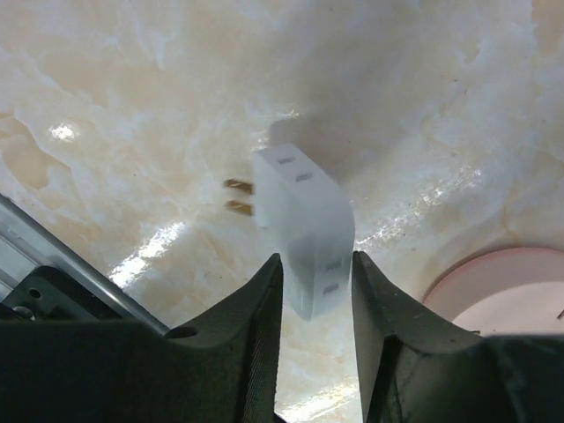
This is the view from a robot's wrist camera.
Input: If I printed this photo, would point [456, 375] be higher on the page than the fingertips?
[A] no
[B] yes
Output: [A] no
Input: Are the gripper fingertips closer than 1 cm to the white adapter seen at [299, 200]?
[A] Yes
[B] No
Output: [B] No
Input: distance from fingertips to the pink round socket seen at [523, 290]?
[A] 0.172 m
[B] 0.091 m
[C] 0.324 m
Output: [B] 0.091 m
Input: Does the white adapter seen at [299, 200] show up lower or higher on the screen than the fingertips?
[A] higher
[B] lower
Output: [A] higher
